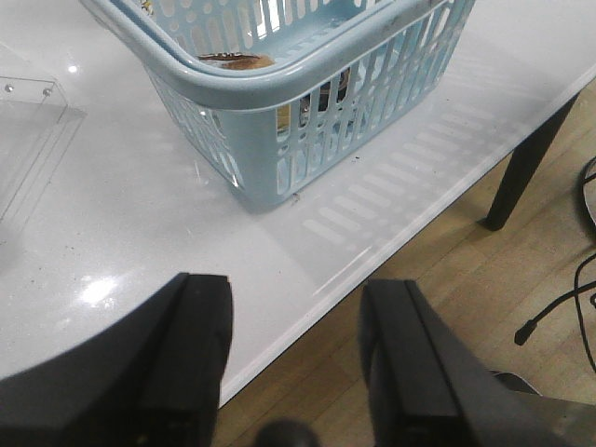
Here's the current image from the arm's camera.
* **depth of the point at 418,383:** 77 mm.
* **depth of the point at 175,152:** 465 mm.
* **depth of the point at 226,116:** 298 mm.
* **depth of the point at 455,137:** 466 mm.
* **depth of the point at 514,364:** 1099 mm.
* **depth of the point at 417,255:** 1261 mm.
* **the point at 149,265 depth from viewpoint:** 398 mm.
